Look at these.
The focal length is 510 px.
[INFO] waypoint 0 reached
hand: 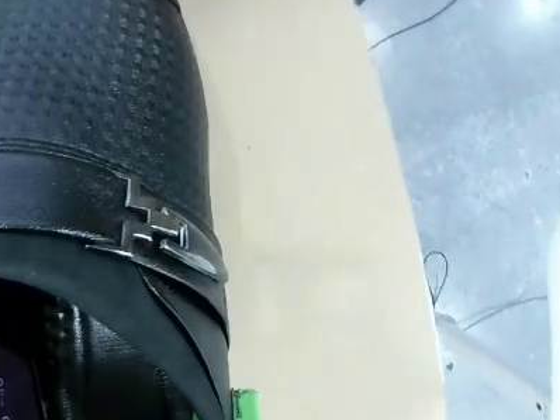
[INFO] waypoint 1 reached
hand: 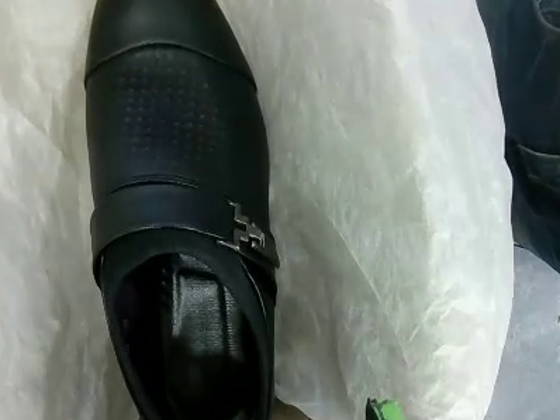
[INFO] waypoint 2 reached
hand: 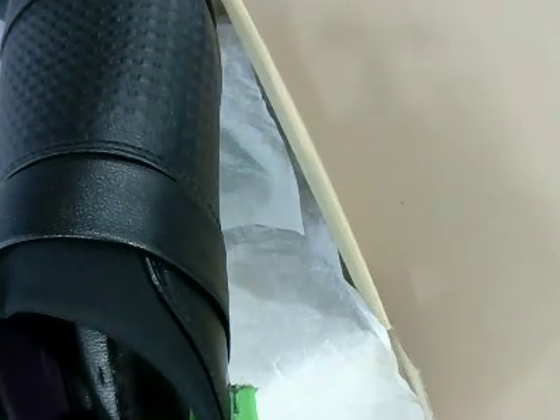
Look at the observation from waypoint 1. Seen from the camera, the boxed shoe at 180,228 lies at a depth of 20.1 cm.
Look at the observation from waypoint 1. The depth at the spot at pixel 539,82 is 40.8 cm.
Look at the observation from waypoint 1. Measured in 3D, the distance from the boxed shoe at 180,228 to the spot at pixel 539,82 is 36.2 cm.
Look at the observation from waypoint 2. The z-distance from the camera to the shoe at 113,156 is 11.3 cm.
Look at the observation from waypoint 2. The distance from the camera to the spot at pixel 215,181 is 14.1 cm.
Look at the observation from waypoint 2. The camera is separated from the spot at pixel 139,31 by 13.0 cm.
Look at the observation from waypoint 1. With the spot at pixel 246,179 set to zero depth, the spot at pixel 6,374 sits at -4.5 cm.
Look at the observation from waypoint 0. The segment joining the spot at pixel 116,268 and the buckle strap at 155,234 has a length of 1.3 cm.
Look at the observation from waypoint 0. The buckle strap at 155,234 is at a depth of 10.8 cm.
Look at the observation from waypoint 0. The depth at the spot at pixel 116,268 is 9.8 cm.
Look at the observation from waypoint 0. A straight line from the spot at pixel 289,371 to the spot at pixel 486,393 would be 129.6 cm long.
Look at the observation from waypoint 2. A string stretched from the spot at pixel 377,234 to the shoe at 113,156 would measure 28.8 cm.
